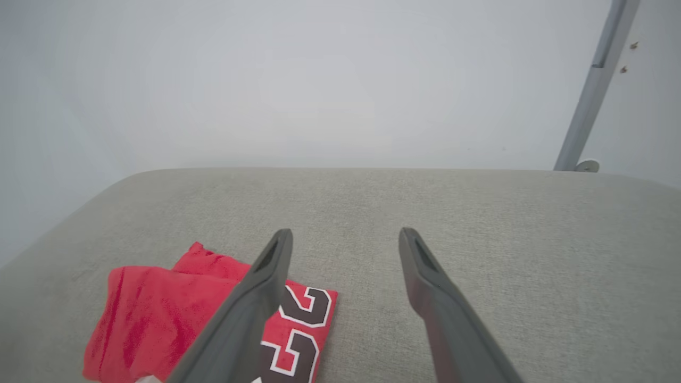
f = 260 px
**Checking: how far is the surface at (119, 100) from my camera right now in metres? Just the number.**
0.694

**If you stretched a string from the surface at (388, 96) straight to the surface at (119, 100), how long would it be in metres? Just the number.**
0.717

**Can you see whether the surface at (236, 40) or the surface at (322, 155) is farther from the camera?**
surface at (322, 155)

